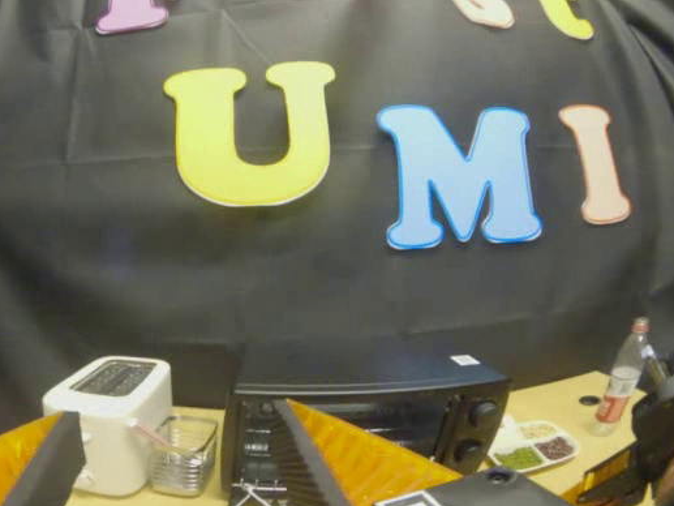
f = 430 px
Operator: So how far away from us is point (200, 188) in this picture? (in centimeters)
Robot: approx. 74.2 cm
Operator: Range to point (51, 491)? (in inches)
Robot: approx. 3.2 in
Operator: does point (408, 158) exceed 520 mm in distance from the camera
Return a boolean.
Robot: true
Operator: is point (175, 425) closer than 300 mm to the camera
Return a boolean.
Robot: false
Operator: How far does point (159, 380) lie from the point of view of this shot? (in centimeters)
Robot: approx. 52.4 cm
